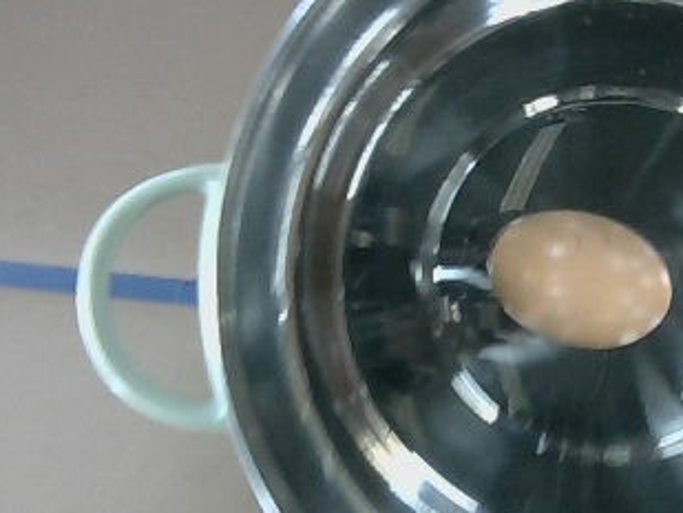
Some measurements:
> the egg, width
About 6.0 cm.
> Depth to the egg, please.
About 32.3 cm.
